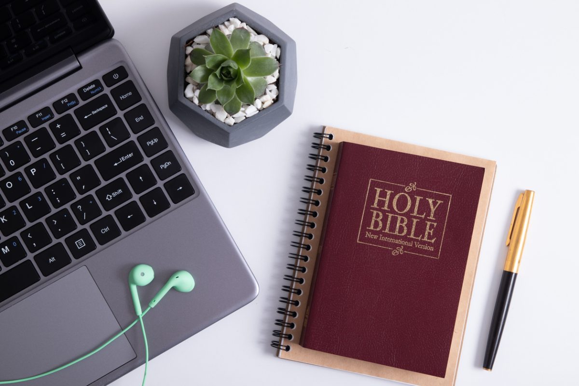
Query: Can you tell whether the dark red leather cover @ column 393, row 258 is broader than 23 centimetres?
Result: No.
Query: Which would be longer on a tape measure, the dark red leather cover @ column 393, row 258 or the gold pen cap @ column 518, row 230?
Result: dark red leather cover
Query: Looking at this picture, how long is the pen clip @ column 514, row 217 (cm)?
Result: 4
